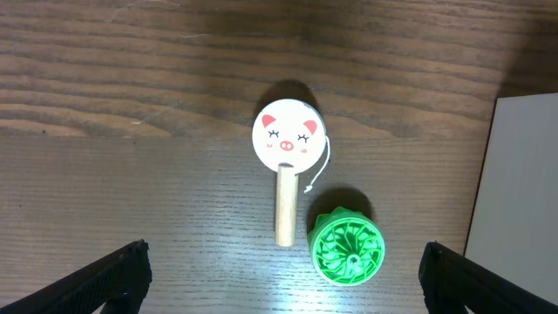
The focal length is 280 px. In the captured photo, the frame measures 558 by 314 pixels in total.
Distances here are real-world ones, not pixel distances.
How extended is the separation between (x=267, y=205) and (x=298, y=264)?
2.11 inches

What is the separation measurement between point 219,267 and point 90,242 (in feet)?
0.328

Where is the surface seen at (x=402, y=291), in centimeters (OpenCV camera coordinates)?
(9.7, 10.7, 22.5)

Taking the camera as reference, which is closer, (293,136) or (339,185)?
(293,136)

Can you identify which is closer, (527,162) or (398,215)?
(527,162)

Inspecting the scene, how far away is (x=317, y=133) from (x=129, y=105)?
135 mm

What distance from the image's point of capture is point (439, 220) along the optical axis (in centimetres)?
21.7

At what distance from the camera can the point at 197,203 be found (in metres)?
0.212

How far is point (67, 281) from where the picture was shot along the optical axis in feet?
0.219

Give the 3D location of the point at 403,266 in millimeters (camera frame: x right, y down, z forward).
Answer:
(96, 86, 222)

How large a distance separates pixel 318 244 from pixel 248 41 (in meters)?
0.148

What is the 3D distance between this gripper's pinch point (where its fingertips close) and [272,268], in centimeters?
13.5

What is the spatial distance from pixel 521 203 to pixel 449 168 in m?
0.049

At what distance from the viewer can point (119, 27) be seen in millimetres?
194

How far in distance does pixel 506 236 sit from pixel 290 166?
147 millimetres

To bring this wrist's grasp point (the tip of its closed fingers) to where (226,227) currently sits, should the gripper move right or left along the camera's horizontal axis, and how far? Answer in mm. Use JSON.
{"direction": "left", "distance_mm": 41}

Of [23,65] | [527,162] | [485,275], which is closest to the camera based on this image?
[485,275]

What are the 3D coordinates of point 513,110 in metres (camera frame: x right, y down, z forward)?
(0.157, -0.032, 0.190)

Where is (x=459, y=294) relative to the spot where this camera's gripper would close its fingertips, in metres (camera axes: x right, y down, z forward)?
(0.048, 0.002, -0.021)

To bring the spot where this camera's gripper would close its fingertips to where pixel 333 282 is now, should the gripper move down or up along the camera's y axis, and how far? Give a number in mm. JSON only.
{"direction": "down", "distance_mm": 52}

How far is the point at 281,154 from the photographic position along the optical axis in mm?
191

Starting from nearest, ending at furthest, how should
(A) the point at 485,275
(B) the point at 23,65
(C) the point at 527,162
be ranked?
(A) the point at 485,275
(C) the point at 527,162
(B) the point at 23,65

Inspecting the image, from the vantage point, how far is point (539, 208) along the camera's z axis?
0.162 m

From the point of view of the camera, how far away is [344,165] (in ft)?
0.689

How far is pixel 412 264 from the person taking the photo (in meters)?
0.222

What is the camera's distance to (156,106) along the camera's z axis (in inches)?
7.93

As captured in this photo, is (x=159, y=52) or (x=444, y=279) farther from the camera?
(x=159, y=52)
